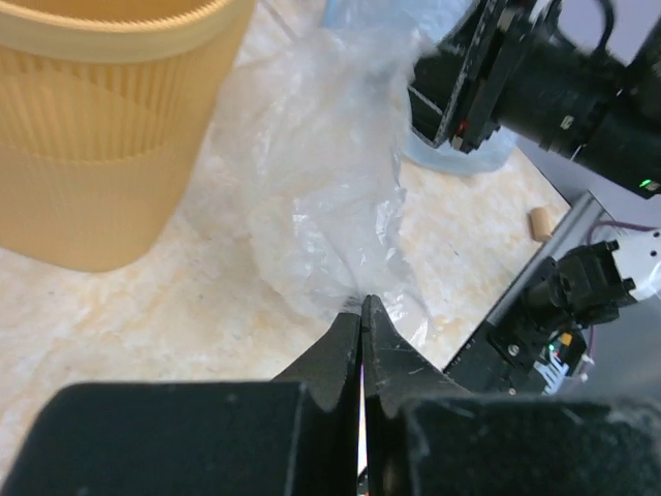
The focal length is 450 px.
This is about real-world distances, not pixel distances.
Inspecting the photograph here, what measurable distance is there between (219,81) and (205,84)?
0.025 m

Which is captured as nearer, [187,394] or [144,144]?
[187,394]

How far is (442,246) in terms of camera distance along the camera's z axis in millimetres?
594

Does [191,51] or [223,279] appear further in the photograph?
[223,279]

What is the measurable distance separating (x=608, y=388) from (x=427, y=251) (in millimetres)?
326

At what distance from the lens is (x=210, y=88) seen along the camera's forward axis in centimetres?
27.6

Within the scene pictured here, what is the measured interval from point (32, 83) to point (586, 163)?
0.925ft

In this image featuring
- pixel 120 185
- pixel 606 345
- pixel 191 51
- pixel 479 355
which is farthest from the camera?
pixel 606 345

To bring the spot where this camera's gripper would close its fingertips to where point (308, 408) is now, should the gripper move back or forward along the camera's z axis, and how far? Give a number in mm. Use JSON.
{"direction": "back", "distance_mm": 112}

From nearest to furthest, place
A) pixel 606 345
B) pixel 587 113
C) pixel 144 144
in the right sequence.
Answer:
pixel 587 113
pixel 144 144
pixel 606 345

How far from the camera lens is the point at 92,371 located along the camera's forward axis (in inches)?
15.28

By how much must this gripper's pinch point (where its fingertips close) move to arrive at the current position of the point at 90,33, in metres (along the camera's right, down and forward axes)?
(-0.100, -0.098, 0.021)

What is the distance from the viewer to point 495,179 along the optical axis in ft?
2.287

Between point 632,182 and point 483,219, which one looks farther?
point 483,219

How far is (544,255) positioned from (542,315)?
133mm

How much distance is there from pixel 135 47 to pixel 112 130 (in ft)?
0.214

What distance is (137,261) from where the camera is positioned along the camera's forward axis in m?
0.440

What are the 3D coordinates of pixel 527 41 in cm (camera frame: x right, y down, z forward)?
(10.8, -11.3, 23.5)

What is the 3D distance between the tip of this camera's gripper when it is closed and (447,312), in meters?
0.429

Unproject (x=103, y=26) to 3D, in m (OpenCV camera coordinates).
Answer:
(-0.084, -0.083, 0.171)

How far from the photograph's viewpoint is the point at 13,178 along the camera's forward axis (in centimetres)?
27.4

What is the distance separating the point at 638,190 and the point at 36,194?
361 millimetres

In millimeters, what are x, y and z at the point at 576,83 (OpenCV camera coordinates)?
(136, -91, 235)

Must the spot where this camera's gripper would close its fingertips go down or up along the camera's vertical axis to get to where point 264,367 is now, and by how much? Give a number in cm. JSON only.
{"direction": "down", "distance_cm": 9.7}

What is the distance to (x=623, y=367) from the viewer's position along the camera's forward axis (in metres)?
0.622

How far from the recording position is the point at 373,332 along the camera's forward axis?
0.109 meters

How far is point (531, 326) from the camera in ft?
1.887
